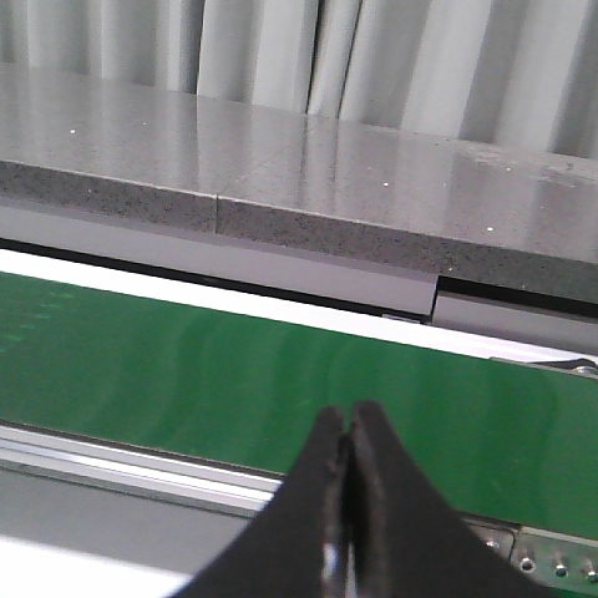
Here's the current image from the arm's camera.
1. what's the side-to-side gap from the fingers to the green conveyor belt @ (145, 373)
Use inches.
4.6 inches to the left.
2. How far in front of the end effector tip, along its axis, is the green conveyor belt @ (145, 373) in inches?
8.2 inches.
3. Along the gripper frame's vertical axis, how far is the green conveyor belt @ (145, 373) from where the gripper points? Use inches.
3.8 inches down.
